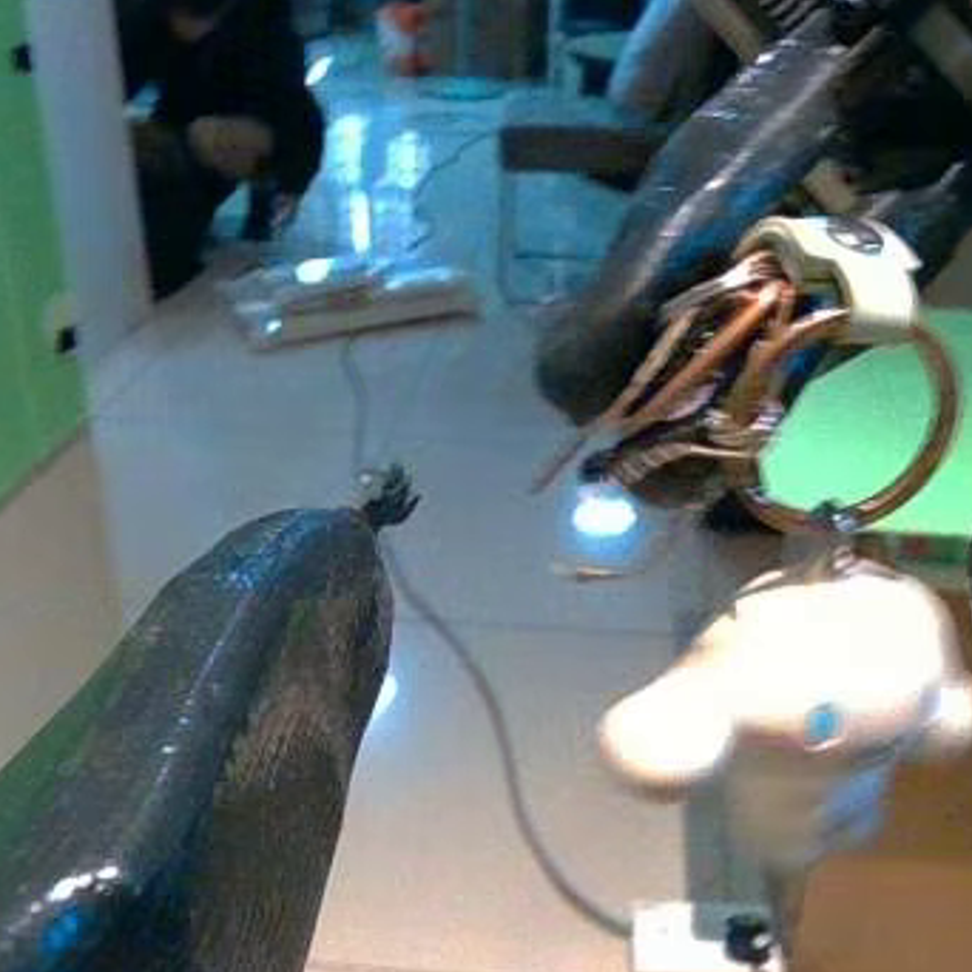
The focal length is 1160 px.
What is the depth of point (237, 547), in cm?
8.5
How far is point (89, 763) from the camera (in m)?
0.063
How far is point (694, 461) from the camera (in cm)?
13.8
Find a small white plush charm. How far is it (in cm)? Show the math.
Location: (825, 680)
Edges: (725, 787), (936, 595)
Apparent size = √((936 - 725)² + (787 - 595)²) = 285 px
Actual size ≈ 3.6 cm
Distance = focal length · actual size / apparent size = 1160 · 3.6 / 285 = 14.7 cm
